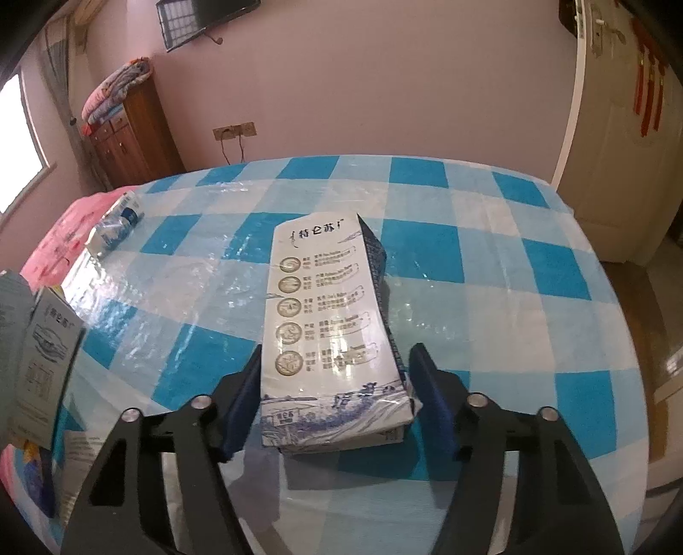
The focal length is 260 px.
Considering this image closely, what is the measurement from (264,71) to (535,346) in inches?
59.01

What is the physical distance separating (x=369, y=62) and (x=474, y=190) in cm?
107.6

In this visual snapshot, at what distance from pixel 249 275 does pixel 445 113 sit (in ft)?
3.895

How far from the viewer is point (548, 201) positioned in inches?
8.07

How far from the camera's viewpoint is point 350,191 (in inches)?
8.63

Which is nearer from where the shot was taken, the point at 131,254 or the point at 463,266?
the point at 463,266

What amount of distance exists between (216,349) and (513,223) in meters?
0.237

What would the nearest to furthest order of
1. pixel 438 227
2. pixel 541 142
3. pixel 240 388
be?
pixel 240 388, pixel 438 227, pixel 541 142

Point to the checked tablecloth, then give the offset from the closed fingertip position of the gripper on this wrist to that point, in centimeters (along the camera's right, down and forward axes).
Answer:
(491, 256), offset (10.1, -5.5, 3.2)

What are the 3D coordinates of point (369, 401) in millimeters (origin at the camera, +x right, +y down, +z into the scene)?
(9, 40, 83)

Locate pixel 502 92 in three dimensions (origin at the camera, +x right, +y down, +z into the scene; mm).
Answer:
(669, -811, 738)

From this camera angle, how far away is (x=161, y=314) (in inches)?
5.94

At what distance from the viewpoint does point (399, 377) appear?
87 millimetres

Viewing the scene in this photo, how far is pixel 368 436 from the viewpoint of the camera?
8.4 centimetres

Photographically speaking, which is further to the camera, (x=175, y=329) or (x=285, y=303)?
(x=175, y=329)

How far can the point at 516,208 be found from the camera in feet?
0.645

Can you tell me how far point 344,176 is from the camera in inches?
9.36

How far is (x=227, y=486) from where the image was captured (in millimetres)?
86
